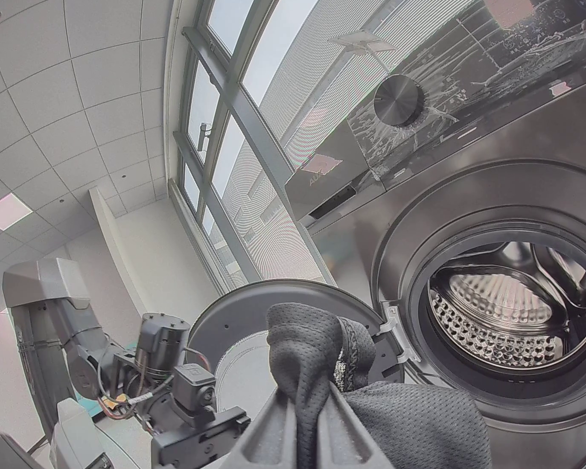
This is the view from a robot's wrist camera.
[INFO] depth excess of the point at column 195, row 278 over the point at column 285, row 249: 1.71 m.
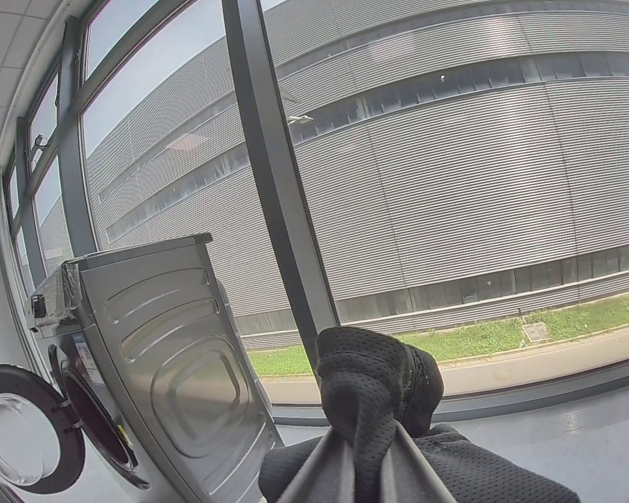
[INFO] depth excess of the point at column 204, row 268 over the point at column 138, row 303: 0.20 m.
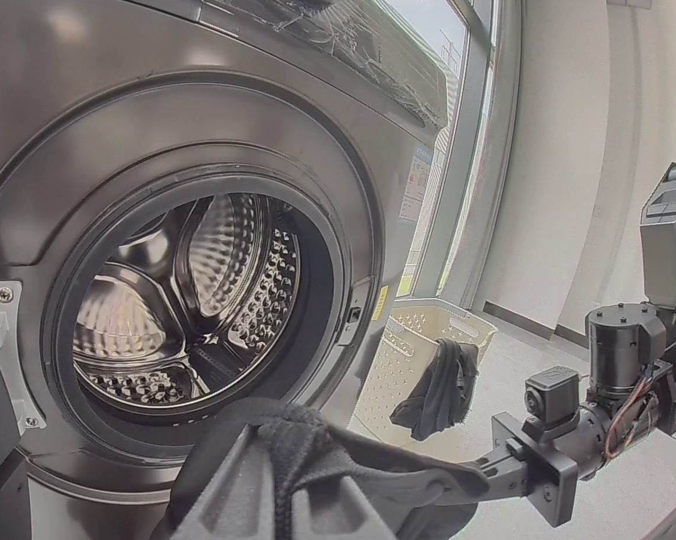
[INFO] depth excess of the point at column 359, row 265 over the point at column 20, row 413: 0.26 m.
